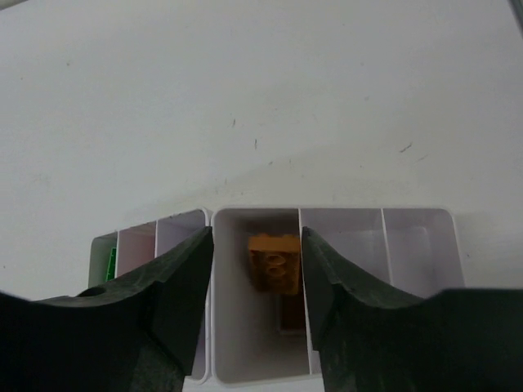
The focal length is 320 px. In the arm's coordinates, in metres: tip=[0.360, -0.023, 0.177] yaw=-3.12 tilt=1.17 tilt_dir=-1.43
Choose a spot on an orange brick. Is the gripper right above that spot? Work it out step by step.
Orange brick: pixel (273, 260)
Going straight down, the gripper lands at: (277, 245)
Error right in the image ≈ -0.005 m
Error up in the image ≈ -0.008 m
Image right, in the arm's axes = (cos(yaw), sin(yaw)) = (cos(-3.12), sin(-3.12)) = (-1.000, -0.022)
Image up, in the arm's axes = (-sin(yaw), cos(yaw)) = (0.022, -1.000)
Move = error right * image right + error up * image up = -0.005 * (-1.000, -0.022) + (-0.008) * (0.022, -1.000) = (0.005, 0.008) m
New position = tip + move = (0.360, -0.023) + (0.005, 0.008) = (0.365, -0.015) m
Length of the move = sqrt(0.005^2 + 0.008^2) = 0.009 m
Lined up (within 0.02 m)? 0.009 < 0.02, so yes
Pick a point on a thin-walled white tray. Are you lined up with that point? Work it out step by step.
Thin-walled white tray: pixel (342, 215)
Going straight down, the gripper lands at: (277, 245)
Error right in the image ≈ 0.037 m
Error up in the image ≈ 0.024 m
Image right, in the arm's axes = (cos(yaw), sin(yaw)) = (cos(-3.12), sin(-3.12)) = (-1.000, -0.022)
Image up, in the arm's axes = (-sin(yaw), cos(yaw)) = (0.022, -1.000)
Move = error right * image right + error up * image up = 0.037 * (-1.000, -0.022) + 0.024 * (0.022, -1.000) = (-0.036, -0.025) m
New position = tip + move = (0.360, -0.023) + (-0.036, -0.025) = (0.324, -0.048) m
Length of the move = sqrt((-0.036)^2 + (-0.025)^2) = 0.044 m
Lined up (within 0.02 m)? 0.044 >= 0.02, so no
